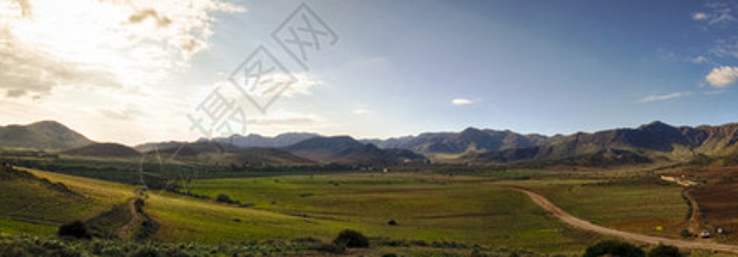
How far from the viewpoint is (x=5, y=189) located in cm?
5646

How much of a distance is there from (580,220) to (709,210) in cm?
1402

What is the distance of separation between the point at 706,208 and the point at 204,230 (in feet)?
210

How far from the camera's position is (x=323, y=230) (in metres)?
68.2

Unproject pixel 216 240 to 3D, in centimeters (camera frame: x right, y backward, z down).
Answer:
(-1354, -5136, 985)

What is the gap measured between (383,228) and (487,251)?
30.3 metres

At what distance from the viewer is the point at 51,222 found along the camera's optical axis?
154ft

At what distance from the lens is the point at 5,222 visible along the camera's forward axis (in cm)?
4229

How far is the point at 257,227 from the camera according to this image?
64436 mm

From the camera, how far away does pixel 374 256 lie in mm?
36301

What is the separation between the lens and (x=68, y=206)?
56.7 metres

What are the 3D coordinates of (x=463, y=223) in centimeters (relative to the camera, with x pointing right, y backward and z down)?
(1138, -8429, 1243)

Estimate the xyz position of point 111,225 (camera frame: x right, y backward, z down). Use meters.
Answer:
(-24.13, -52.70, 9.15)

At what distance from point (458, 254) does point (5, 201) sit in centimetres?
4150

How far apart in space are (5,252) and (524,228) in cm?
6397

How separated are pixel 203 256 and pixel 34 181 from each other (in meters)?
48.6

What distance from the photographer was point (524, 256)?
1707 inches

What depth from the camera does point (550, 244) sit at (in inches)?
2501
